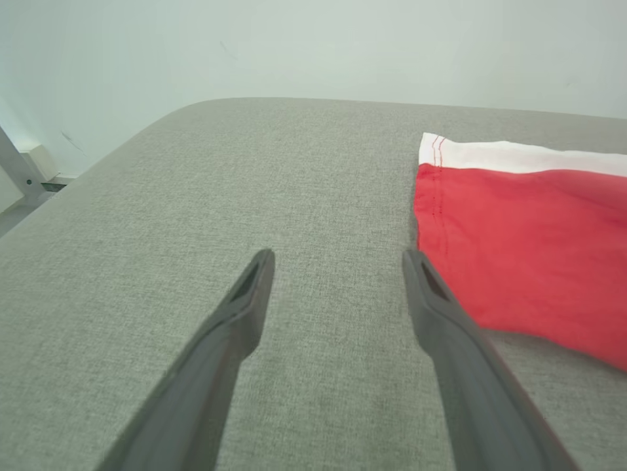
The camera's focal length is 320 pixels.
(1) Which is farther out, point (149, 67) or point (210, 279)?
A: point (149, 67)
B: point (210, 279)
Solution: A
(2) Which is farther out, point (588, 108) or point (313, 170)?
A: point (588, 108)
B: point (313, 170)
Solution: A
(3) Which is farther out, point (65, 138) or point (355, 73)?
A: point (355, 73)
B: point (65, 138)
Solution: B
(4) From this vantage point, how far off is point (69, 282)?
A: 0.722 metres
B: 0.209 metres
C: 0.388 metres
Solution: B
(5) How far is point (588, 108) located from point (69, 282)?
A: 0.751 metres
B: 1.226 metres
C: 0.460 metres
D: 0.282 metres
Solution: A
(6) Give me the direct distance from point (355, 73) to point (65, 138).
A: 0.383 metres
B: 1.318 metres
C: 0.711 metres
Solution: C
